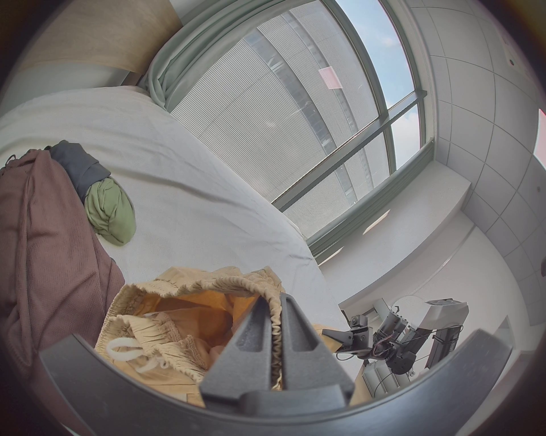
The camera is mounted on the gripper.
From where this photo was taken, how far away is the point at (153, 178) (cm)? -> Close to 34.8cm.
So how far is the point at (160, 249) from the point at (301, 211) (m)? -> ~1.524m
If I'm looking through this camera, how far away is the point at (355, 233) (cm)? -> Approximately 203.0cm.
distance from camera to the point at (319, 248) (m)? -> Estimated at 2.023m.
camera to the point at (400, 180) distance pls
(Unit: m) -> Roughly 1.656m.
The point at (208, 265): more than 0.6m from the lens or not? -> no
